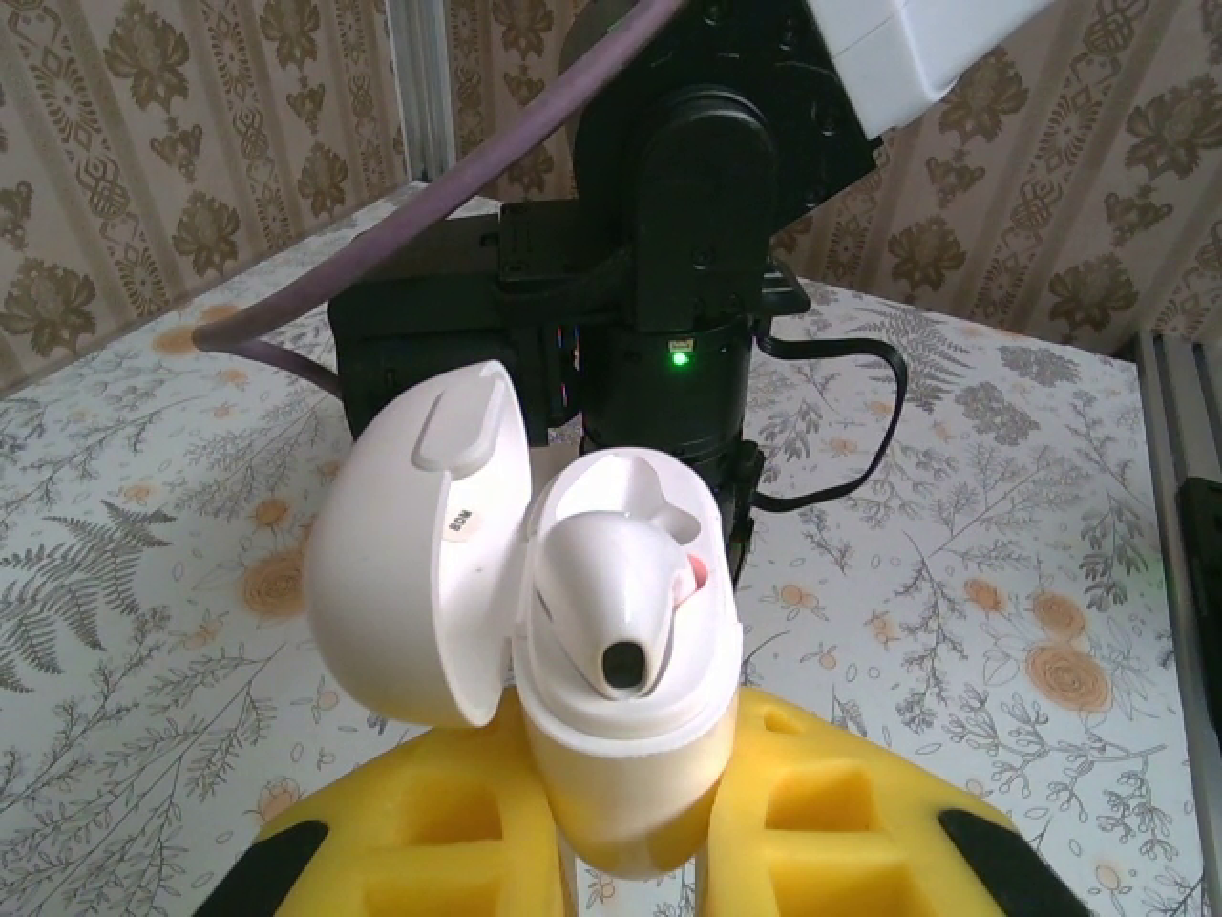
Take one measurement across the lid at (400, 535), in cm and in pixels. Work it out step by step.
Actual size: about 2.0 cm
Edges: (314, 525), (521, 550)
Apparent size = sqrt((521 - 314)^2 + (550 - 525)^2) = 209 px
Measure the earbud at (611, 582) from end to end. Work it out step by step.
Actual size: about 1.3 cm
Edges: (575, 666), (638, 521)
Apparent size = sqrt((638 - 575)^2 + (666 - 521)^2) = 158 px
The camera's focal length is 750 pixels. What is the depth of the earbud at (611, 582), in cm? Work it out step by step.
Depth = focal length * actual size / apparent size = 750 * 1.3 / 158 = 6.2 cm
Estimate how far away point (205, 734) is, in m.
0.32
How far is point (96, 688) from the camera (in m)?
0.34
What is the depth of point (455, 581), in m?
0.06
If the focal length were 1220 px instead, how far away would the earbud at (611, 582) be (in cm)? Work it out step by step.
Depth = focal length * actual size / apparent size = 1220 * 1.3 / 158 = 10.0 cm
